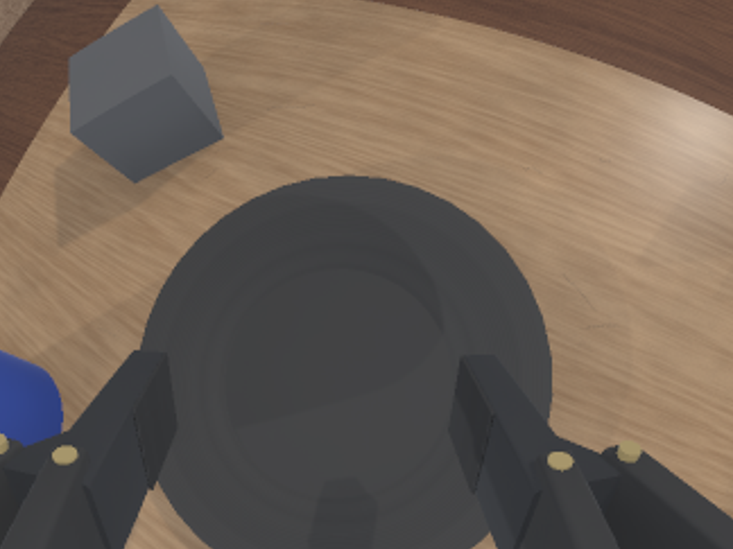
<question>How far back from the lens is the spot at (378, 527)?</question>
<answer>0.156 m</answer>
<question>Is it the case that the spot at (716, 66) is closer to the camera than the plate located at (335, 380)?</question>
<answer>No</answer>
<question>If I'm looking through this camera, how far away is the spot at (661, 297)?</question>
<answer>0.170 m</answer>
